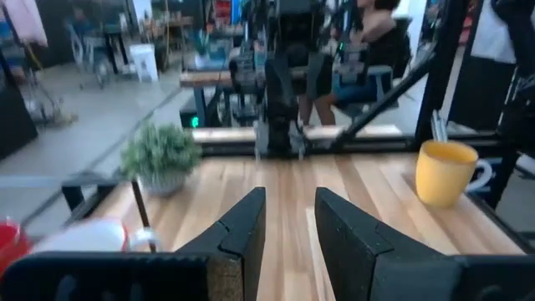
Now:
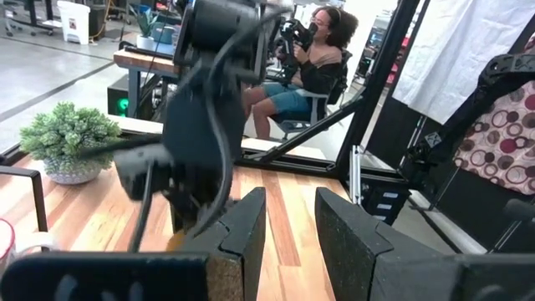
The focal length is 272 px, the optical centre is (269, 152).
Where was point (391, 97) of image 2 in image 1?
[470, 55]
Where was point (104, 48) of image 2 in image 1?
[171, 77]
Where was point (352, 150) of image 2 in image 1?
[433, 116]
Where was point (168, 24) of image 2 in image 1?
[219, 40]
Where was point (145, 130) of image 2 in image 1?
[216, 136]
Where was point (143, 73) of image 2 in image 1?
[206, 92]
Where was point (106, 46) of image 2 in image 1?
[172, 75]
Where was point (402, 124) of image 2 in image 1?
[490, 82]
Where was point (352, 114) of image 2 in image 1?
[425, 76]
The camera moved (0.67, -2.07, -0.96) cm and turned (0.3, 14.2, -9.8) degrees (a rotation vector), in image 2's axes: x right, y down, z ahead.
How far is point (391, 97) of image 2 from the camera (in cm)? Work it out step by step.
In image 1: (470, 55)
Lens distortion: small
With the camera's turn undone = (470, 55) rotated by (-0.3, -14.2, 9.8) degrees = (391, 95)
Parallax in y = 95 − 97 = -2 px, too small to triangulate
Depth by eye ≈ 310.9 cm
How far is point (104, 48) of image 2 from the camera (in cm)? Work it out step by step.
In image 1: (171, 77)
Lens distortion: small
With the camera's turn undone = (171, 77) rotated by (-0.3, -14.2, 9.8) degrees = (103, 45)
Parallax in y = 45 − 48 = -3 px, too small to triangulate
Depth by eye ≈ 498.1 cm
